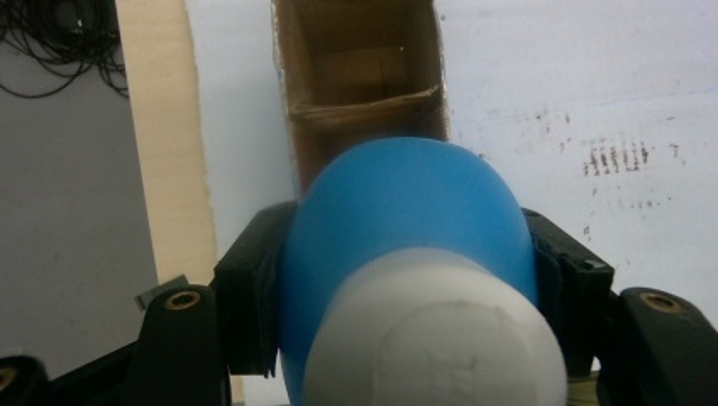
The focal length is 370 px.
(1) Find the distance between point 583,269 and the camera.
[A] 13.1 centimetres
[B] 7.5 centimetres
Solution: B
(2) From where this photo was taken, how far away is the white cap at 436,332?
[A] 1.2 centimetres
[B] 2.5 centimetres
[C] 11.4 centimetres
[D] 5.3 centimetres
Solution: D
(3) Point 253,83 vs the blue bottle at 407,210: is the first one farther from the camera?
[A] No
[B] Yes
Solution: B
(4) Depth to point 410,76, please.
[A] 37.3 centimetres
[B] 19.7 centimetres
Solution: A
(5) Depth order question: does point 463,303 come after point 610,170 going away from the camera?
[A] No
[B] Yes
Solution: A
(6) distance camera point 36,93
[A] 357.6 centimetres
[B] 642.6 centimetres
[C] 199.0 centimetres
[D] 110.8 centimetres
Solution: D
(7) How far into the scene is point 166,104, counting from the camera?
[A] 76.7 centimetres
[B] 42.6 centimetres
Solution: B
